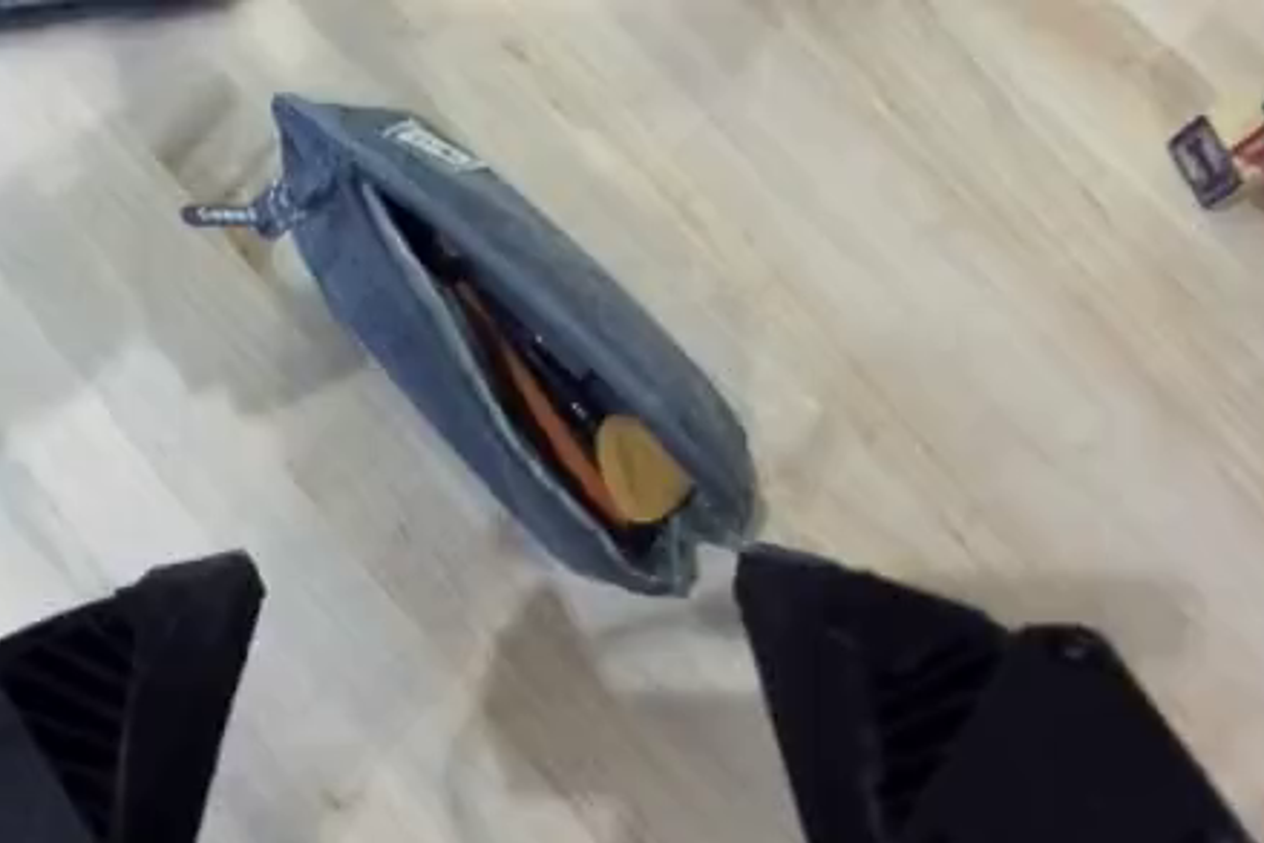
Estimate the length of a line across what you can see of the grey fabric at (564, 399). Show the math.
Real size ≈ 21.7 cm
Endpoints: (281, 137), (718, 542)
Apparent size = sqrt((718 - 281)^2 + (542 - 137)^2) = 596 px
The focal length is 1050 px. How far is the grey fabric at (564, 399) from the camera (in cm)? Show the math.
Distance from the camera = focal length * real size / apparent size = 1050 * 21.7 / 596 = 38.2 cm
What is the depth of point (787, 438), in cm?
41.3
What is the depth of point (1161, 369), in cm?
38.8
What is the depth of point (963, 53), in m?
0.409
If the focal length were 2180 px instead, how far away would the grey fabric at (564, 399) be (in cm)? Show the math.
Distance from the camera = focal length * real size / apparent size = 2180 * 21.7 / 596 = 79.4 cm
